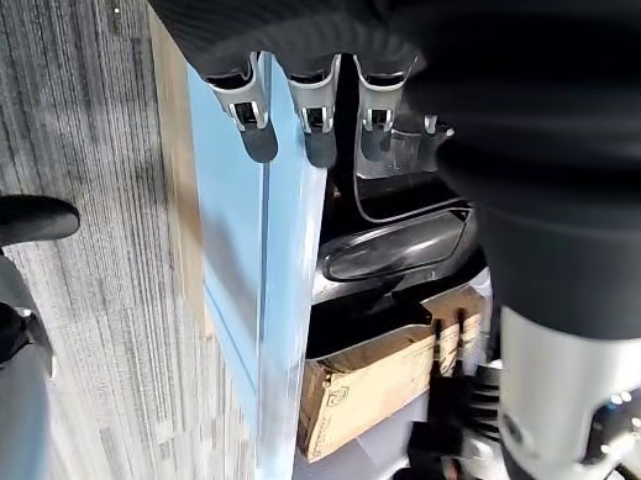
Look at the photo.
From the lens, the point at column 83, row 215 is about 63.4cm away.
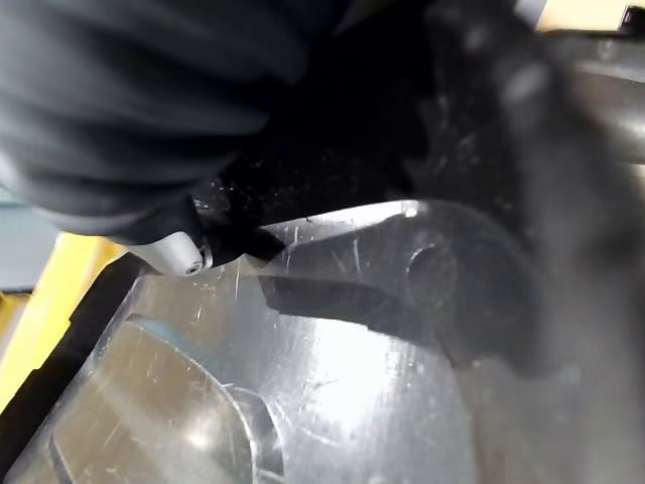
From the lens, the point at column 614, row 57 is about 12.5cm away.
